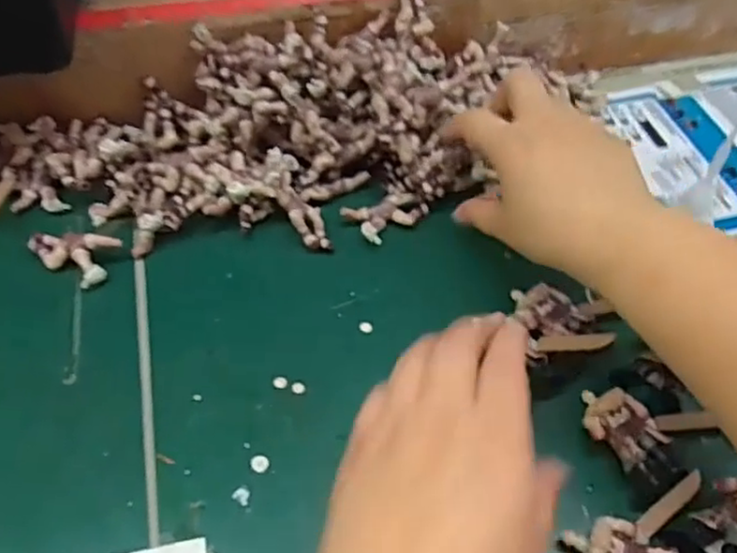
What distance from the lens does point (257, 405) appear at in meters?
0.373

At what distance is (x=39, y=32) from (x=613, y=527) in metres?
0.392

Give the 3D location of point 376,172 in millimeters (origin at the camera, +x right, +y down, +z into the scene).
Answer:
(6, -73, 484)

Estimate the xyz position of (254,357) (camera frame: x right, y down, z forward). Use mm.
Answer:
(-66, 47, 394)

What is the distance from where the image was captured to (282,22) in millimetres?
461

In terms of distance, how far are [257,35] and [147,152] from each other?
109mm

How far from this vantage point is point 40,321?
1.326ft

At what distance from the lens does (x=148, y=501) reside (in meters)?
0.340

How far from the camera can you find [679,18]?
555mm

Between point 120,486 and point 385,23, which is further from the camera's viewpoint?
point 385,23

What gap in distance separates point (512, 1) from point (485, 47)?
0.213ft

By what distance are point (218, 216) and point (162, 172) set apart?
4.7cm

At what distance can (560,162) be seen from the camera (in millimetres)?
342

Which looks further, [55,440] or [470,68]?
[470,68]

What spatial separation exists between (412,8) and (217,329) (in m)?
0.255

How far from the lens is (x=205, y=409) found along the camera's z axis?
372mm

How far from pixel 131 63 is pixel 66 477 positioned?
0.271 m

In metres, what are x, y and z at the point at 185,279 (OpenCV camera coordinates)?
(-0.114, 0.002, 0.430)

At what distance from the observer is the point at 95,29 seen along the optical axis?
0.442m

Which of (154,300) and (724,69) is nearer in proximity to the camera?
(154,300)

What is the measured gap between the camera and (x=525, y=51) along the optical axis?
545 millimetres

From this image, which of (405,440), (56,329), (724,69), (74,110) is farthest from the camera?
(724,69)

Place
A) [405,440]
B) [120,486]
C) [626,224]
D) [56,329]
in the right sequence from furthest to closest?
1. [56,329]
2. [120,486]
3. [626,224]
4. [405,440]
